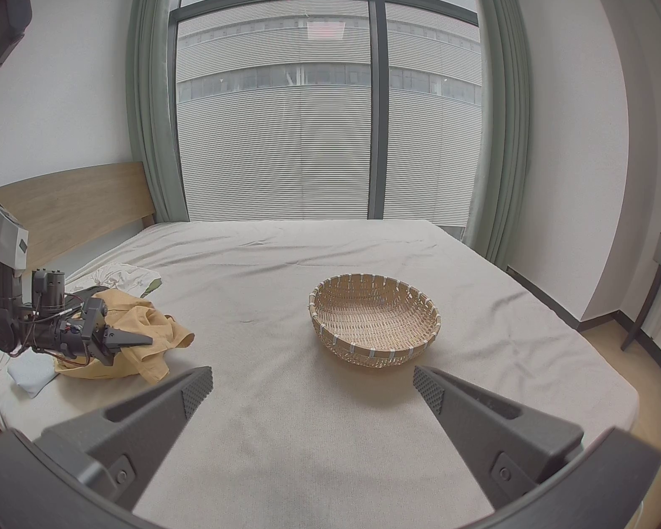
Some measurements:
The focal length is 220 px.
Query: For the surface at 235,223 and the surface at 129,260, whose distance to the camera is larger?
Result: surface at 235,223
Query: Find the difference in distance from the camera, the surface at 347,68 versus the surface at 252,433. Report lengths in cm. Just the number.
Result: 85.7
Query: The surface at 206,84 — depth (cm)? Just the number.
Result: 107.4
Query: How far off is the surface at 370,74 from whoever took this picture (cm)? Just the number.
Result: 114.2
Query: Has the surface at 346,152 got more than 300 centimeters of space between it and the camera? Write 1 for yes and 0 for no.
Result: 0
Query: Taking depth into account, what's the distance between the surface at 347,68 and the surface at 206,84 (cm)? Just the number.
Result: 96.3
